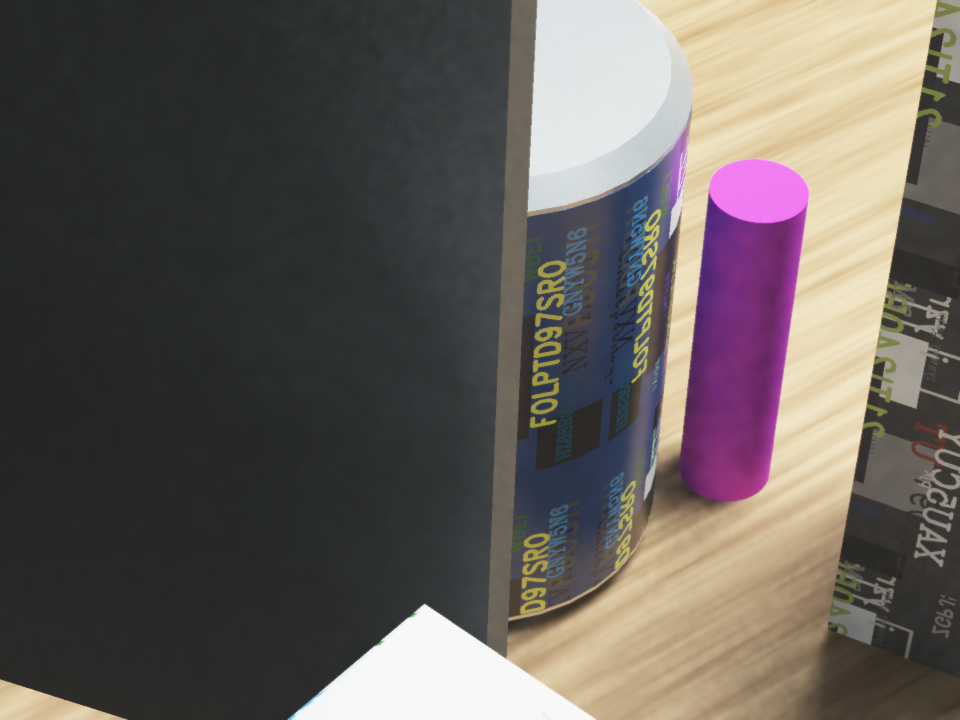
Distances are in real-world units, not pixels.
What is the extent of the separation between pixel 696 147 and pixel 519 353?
1.082ft

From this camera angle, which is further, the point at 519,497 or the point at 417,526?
the point at 519,497

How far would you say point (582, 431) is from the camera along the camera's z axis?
47.1cm

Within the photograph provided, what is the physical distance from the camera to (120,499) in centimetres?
32.0

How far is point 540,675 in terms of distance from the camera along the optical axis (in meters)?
0.494

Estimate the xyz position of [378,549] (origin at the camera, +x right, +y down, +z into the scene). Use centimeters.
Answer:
(-1.2, 2.2, 30.9)

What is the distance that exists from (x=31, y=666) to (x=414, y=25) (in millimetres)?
132

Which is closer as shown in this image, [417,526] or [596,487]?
[417,526]

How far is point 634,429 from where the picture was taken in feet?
1.588

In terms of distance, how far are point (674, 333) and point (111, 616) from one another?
24.9 cm

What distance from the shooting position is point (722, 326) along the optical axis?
49.8 centimetres

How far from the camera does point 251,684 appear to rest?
0.336m

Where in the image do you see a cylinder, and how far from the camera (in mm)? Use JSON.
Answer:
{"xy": [742, 327], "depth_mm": 496}

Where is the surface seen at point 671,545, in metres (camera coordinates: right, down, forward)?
(0.038, 0.037, 0.520)

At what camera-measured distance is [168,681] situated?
342 mm

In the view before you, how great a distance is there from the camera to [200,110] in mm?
273

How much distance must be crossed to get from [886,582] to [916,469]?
1.22 inches

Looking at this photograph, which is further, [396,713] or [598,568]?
[598,568]
